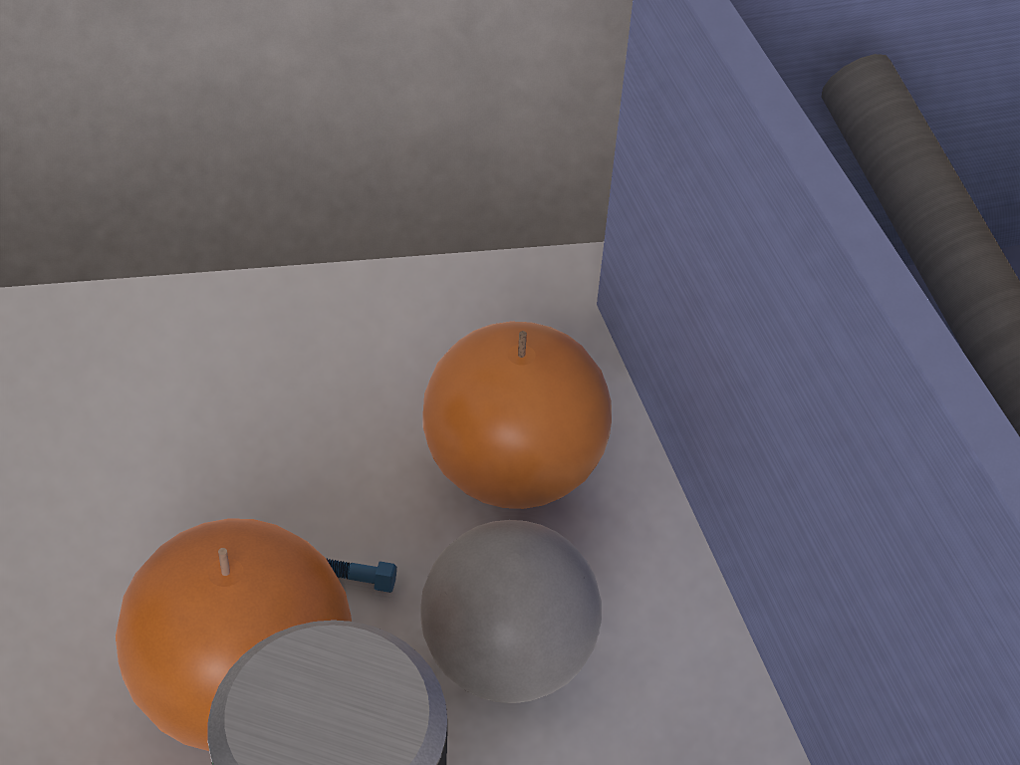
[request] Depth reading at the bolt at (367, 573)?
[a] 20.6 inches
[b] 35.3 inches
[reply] a
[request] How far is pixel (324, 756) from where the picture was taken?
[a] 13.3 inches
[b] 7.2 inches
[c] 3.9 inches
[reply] a
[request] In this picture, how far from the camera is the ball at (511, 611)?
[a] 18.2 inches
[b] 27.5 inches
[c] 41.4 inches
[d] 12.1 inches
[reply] a
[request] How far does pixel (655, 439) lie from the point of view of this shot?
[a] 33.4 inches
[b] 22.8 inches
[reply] b
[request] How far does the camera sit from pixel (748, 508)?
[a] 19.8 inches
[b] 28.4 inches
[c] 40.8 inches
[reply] a
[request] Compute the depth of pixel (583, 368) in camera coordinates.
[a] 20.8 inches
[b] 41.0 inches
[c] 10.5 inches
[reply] a
